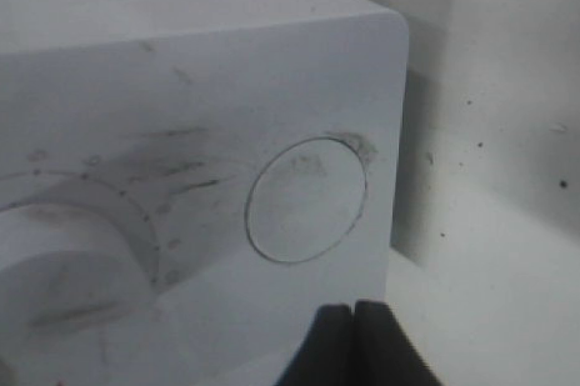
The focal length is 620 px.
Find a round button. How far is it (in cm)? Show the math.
Location: (308, 194)
Endpoints: (257, 249), (354, 152)
Apparent size = √((354 - 257)² + (249 - 152)²) = 137 px
True size ≈ 3.5 cm
Distance from the camera = focal length · true size / apparent size = 620 · 3.5 / 137 = 15.8 cm
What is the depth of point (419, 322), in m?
0.209
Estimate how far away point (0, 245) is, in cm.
10.8
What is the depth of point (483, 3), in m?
0.154
